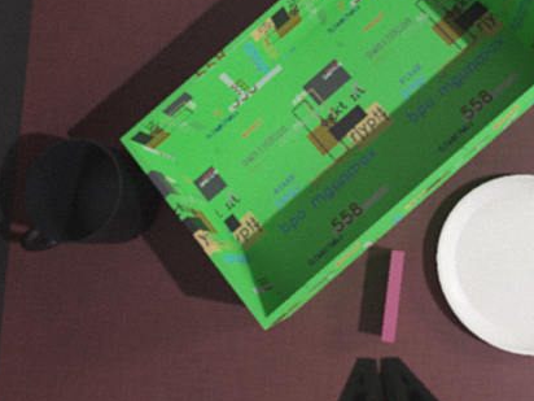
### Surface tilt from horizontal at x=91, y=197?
around 0 deg

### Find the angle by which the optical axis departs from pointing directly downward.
around 15 deg

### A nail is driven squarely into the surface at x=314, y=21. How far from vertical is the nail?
around 90 deg

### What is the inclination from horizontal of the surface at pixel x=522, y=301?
around 0 deg

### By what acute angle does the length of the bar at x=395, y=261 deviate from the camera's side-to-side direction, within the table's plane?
around 81 deg

